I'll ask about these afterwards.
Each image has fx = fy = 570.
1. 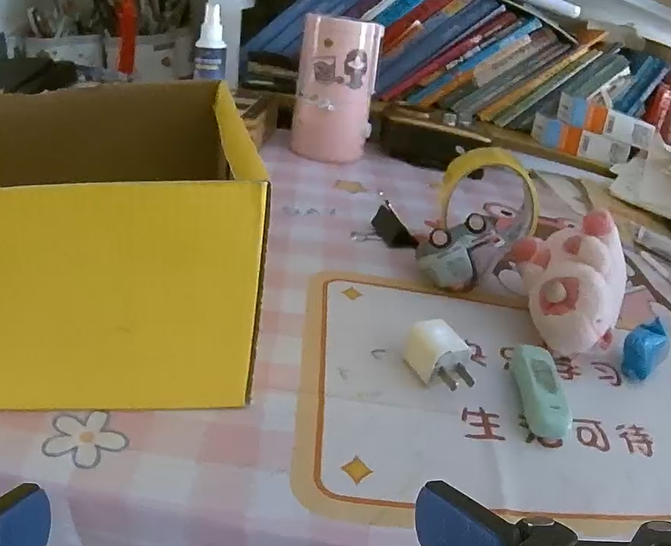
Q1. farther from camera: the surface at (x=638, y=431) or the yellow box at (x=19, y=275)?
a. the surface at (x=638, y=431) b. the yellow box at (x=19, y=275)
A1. a. the surface at (x=638, y=431)

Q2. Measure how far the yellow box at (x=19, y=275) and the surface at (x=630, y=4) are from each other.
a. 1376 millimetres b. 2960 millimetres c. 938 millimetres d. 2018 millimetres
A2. c. 938 millimetres

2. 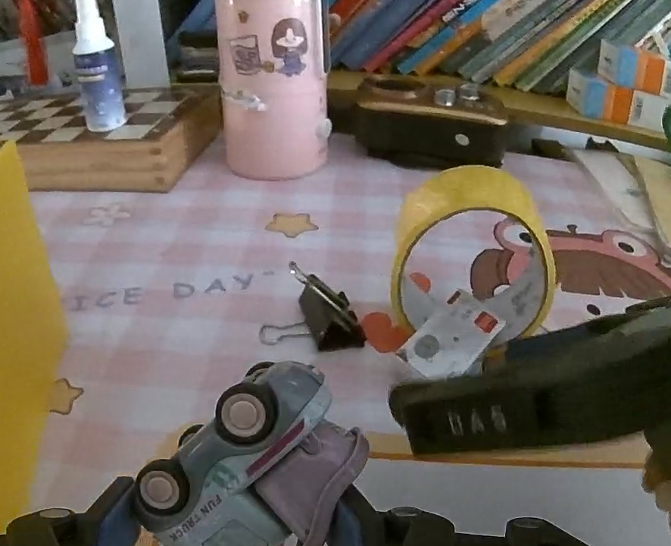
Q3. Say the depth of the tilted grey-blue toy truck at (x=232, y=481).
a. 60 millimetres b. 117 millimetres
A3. b. 117 millimetres

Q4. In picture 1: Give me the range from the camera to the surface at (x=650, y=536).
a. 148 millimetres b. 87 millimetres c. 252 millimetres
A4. b. 87 millimetres

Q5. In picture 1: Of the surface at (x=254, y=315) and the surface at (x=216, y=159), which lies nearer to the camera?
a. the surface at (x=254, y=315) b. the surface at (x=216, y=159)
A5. a. the surface at (x=254, y=315)

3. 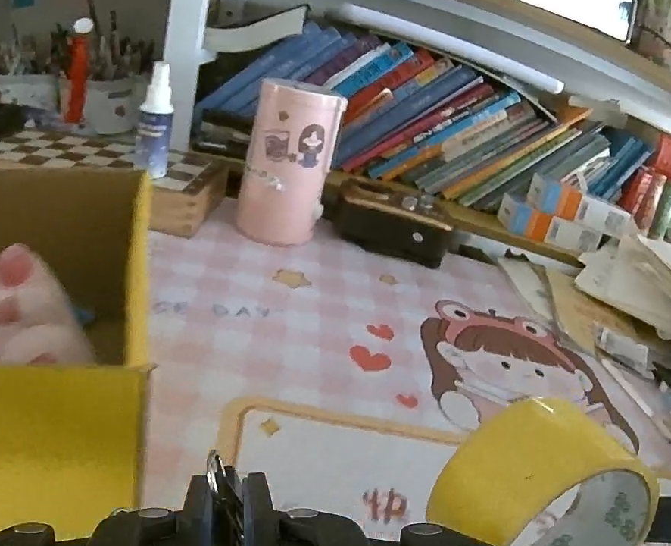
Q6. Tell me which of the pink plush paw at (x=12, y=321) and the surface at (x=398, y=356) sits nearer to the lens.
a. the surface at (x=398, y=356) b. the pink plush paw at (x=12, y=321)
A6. b. the pink plush paw at (x=12, y=321)

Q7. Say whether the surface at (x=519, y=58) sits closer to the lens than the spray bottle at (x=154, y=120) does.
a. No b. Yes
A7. a. No

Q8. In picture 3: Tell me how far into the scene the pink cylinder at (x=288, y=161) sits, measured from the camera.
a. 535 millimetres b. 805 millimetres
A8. a. 535 millimetres

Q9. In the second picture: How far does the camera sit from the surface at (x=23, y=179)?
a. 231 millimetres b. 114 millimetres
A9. a. 231 millimetres

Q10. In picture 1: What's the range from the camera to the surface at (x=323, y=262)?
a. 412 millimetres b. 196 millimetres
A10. a. 412 millimetres

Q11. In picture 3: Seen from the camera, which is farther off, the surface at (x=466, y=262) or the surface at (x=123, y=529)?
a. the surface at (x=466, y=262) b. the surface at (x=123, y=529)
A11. a. the surface at (x=466, y=262)

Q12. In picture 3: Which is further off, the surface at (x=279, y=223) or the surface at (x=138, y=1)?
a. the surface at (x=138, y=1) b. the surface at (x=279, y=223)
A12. a. the surface at (x=138, y=1)

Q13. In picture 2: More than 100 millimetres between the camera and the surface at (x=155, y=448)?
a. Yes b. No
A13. a. Yes

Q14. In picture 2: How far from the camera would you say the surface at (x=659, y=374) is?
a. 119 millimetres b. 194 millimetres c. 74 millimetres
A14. a. 119 millimetres

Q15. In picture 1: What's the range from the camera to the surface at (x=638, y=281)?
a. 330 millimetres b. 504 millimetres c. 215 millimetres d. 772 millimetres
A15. b. 504 millimetres

